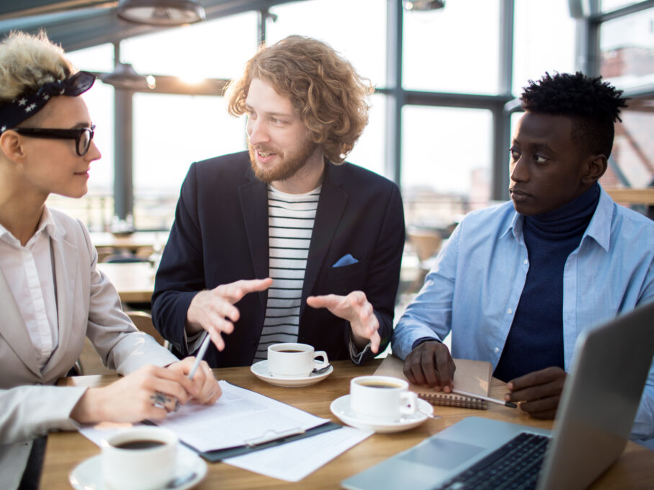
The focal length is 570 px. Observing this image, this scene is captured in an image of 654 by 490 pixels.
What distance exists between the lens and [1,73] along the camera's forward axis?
1.31 meters

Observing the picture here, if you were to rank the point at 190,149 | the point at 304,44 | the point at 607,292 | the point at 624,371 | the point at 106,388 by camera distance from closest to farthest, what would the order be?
the point at 624,371, the point at 106,388, the point at 607,292, the point at 304,44, the point at 190,149

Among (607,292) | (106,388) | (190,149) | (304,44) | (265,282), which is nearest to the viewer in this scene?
(106,388)

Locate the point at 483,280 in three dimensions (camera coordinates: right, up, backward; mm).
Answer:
(496, -112, -1825)

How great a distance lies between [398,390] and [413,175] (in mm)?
6625

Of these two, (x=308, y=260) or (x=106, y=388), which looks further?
(x=308, y=260)

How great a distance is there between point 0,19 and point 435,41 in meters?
4.99

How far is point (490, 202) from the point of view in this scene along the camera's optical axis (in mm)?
7710

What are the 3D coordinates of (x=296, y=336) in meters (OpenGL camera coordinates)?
(-0.10, -0.29, -1.78)

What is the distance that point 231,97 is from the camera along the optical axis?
2.08 meters

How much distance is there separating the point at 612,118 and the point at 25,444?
1.79 m

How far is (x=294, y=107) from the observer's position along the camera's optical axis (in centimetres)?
179

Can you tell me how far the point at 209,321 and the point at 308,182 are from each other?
30.2 inches

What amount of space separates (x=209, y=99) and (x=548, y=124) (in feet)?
18.1

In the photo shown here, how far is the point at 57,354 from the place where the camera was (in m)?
1.36

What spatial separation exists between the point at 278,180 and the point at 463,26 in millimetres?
6565

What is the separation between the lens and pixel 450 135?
25.3ft

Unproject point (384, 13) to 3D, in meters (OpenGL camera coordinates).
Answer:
(0.73, 2.95, -7.29)

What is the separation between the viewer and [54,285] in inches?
55.4

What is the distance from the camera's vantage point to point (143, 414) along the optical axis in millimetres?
1025

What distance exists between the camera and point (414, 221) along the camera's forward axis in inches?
303

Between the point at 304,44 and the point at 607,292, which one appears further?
the point at 304,44

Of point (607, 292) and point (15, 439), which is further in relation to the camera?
point (607, 292)
